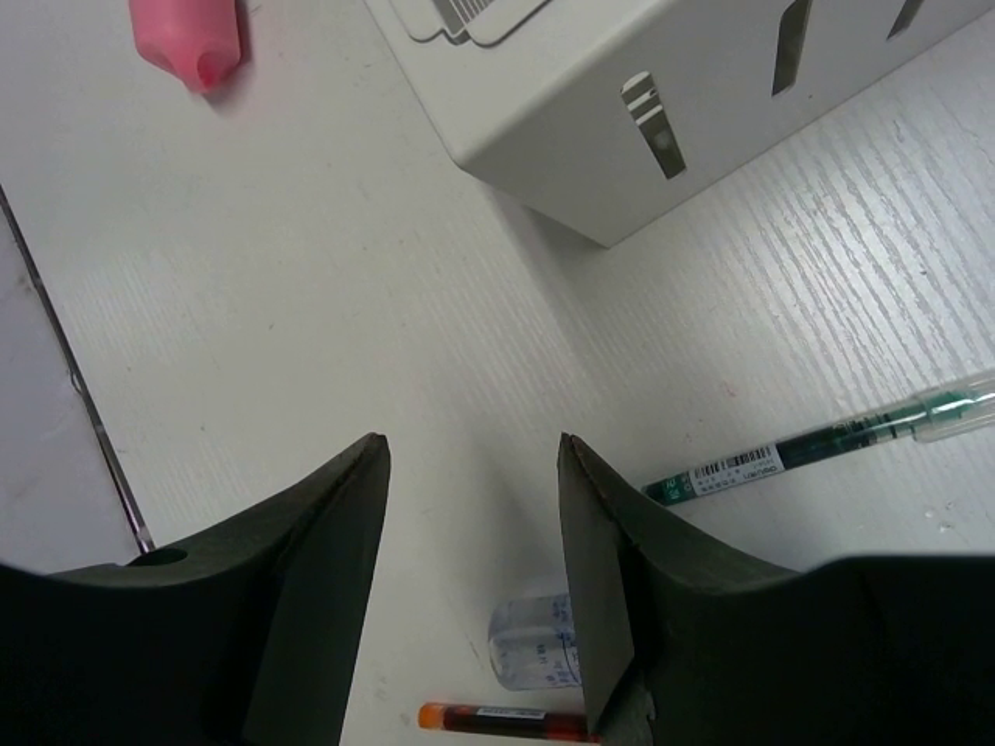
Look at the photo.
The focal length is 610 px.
The axial distance from the jaws to the green pen near x=958, y=407 is 1.1 in.
Seen from the camera, the red pen near x=460, y=718 lies at a depth of 10.1 in.
The green pen near x=958, y=407 is positioned to the gripper's right.
